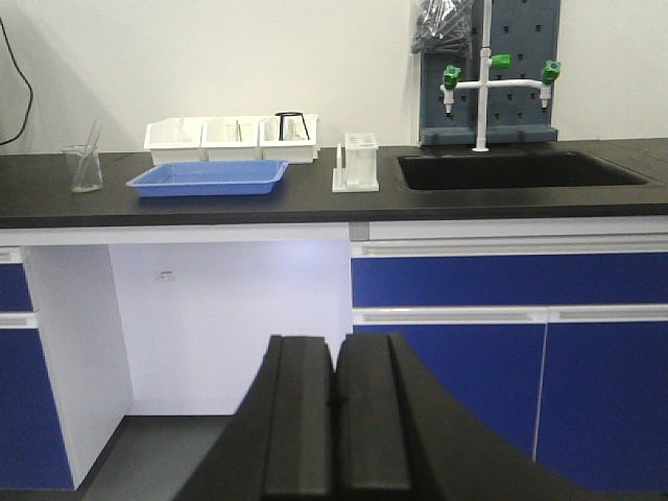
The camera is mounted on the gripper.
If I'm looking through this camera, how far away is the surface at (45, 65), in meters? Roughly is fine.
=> Approx. 1.6 m
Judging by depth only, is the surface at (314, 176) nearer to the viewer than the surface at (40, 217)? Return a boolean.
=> False
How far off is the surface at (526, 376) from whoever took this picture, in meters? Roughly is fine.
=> Approx. 1.1 m
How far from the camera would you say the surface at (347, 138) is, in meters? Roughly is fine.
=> Approx. 1.2 m
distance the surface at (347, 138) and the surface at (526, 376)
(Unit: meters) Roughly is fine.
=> Approx. 0.6 m
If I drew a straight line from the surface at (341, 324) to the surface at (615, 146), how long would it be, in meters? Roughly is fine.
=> Approx. 0.9 m
